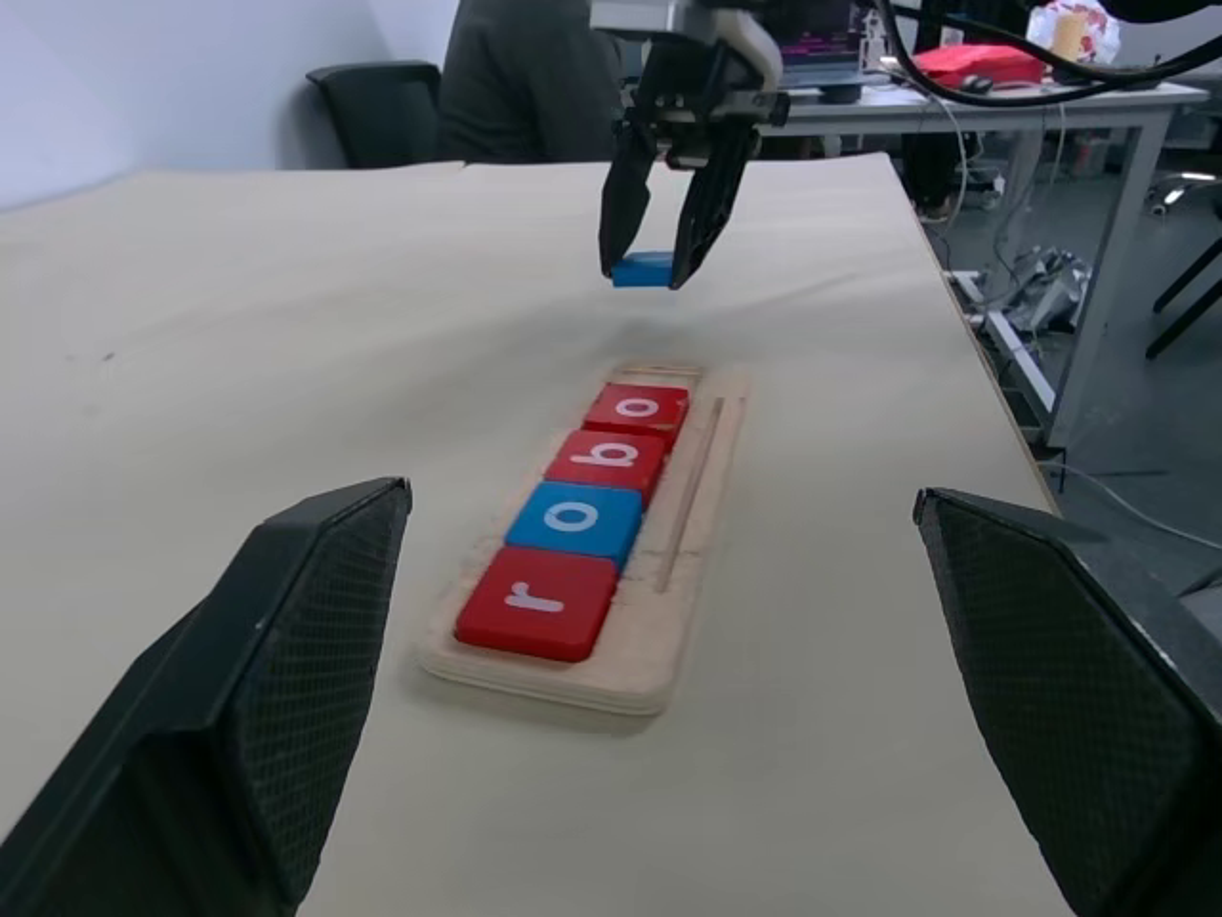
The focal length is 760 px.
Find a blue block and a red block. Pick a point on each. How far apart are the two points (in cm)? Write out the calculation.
Blue block: pixel (566, 516), depth ≈ 19.4 cm
Red block: pixel (541, 602), depth ≈ 16.8 cm
Difference across the image ≈ 1.8 cm
Depth difference = 19.4 - 16.8 = 2.6 cm
Distance = sqrt(difference across the image^2 + depth difference^2) = sqrt(1.8^2 + 2.6^2) = 3.2 cm
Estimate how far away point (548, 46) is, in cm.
92.1
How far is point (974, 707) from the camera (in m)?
0.088
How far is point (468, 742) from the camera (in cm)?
15.0
